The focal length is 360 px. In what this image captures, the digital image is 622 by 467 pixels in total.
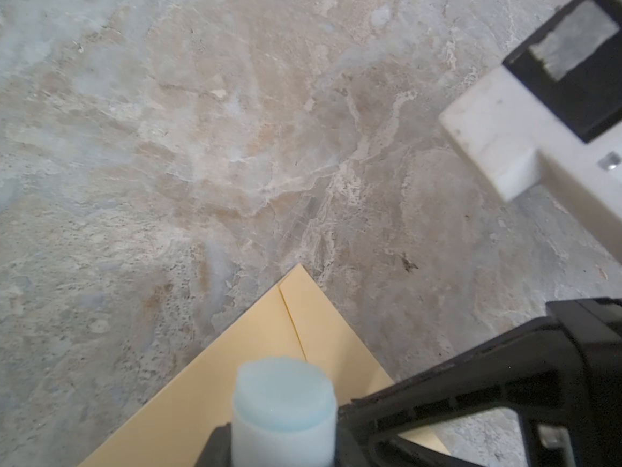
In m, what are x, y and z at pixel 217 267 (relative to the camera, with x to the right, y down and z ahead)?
(-0.040, 0.014, 0.147)

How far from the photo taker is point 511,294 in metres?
0.225

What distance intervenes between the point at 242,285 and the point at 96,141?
85mm

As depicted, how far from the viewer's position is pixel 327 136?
209 mm

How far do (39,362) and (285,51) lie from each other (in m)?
0.197

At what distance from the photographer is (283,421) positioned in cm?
6.9

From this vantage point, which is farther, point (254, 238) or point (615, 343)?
point (254, 238)

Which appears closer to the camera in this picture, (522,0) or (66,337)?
(66,337)

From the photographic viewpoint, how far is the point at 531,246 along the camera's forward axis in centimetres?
25.4

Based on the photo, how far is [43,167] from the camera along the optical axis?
131 millimetres

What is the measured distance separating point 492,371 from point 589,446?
0.079 ft

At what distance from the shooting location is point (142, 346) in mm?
123

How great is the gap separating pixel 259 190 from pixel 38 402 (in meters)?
0.114

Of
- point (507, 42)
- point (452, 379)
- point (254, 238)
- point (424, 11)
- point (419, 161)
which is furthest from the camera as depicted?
point (507, 42)

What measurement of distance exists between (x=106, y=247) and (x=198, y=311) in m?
0.042

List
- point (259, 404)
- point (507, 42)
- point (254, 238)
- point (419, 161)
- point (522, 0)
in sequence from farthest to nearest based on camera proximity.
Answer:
1. point (522, 0)
2. point (507, 42)
3. point (419, 161)
4. point (254, 238)
5. point (259, 404)

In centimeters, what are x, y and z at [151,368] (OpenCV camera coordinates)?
(-5.7, 4.5, 12.1)

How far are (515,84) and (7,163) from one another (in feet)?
0.564

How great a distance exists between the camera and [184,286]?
13.8 centimetres

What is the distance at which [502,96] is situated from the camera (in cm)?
10.5

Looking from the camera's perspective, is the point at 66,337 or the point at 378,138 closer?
the point at 66,337

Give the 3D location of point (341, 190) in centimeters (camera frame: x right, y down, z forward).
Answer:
(1.5, -2.1, 19.7)

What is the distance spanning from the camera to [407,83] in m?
0.269
